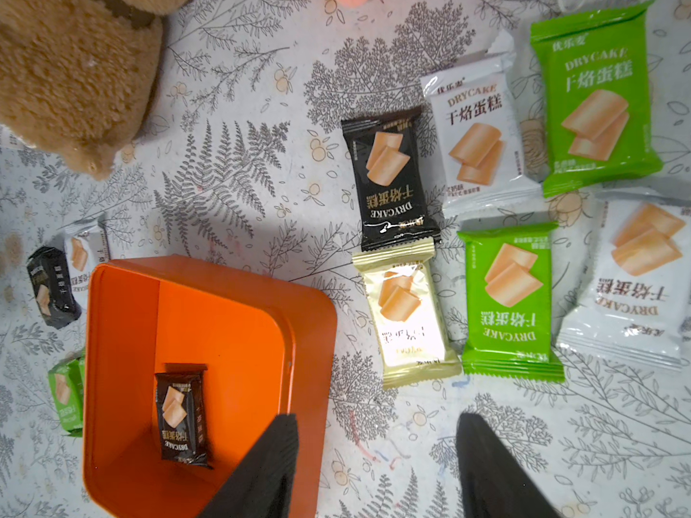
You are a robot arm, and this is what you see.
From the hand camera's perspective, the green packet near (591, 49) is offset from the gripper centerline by 0.098 m up.
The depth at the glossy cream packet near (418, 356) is 0.203 m.
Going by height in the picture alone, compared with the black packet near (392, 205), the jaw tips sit lower.
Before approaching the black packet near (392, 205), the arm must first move 0.008 m right and 0.019 m up.
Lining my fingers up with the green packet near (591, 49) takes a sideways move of 0.106 m right.
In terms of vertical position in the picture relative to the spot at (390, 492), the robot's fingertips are further up.
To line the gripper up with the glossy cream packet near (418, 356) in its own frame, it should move 0.025 m right and 0.060 m down.
